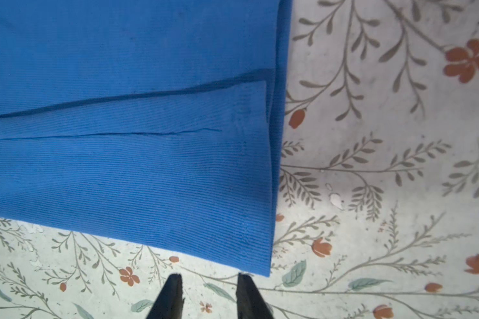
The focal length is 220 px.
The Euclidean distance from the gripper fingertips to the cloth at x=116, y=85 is 11.9 cm.
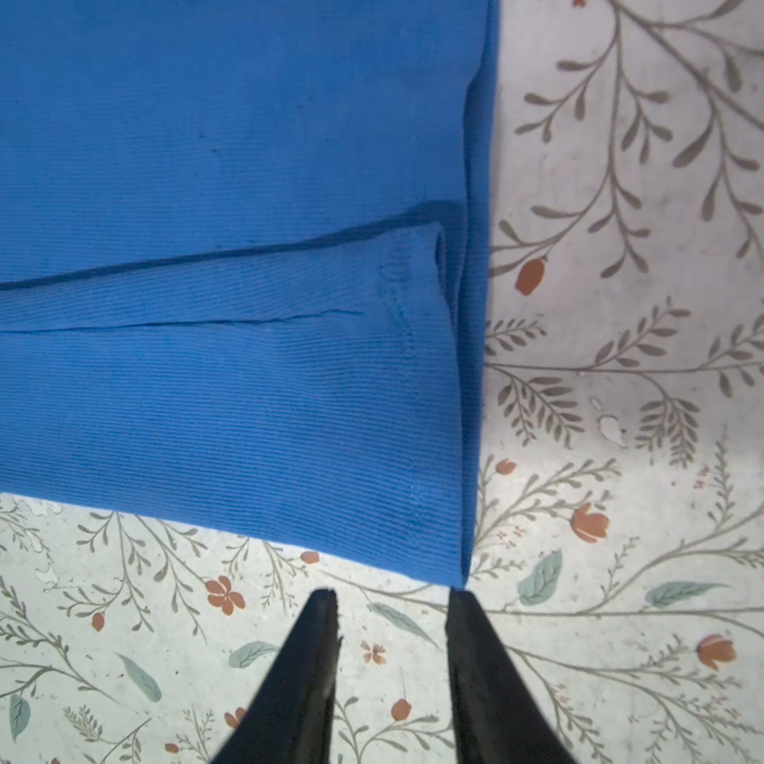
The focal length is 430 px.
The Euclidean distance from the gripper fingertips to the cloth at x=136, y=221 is 15.0 cm.
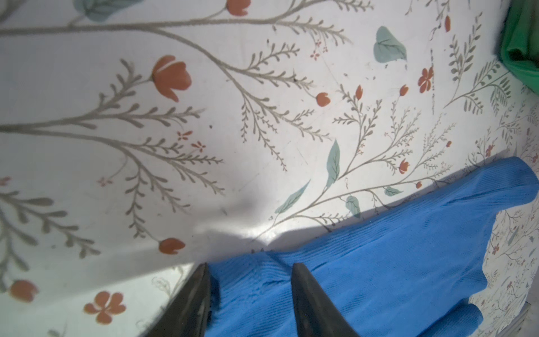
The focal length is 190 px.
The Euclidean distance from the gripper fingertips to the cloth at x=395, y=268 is 15.9 cm.
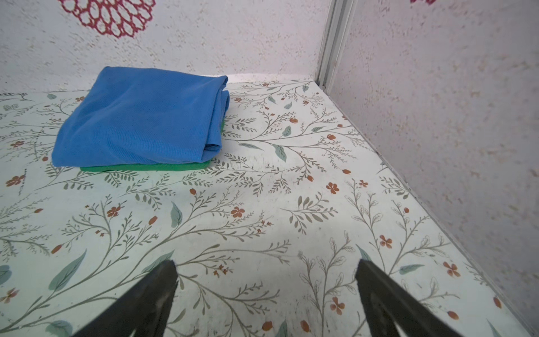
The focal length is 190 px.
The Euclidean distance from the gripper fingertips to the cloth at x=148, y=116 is 21.2 cm.
